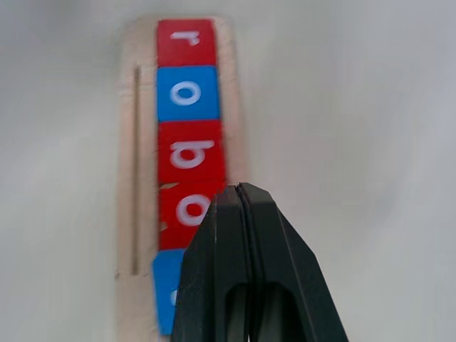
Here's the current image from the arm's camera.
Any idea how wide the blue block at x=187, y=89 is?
3.1 cm.
